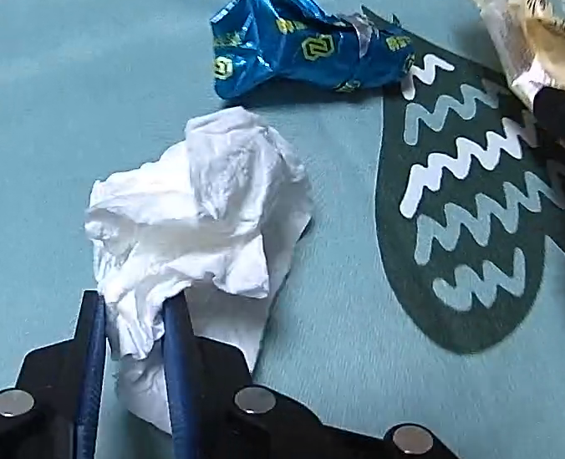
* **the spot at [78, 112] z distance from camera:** 18 centimeters
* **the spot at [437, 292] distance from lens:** 17 centimeters
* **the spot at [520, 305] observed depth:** 17 centimeters
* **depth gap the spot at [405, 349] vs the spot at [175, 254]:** 4 centimeters
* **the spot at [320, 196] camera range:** 18 centimeters
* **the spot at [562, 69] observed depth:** 17 centimeters
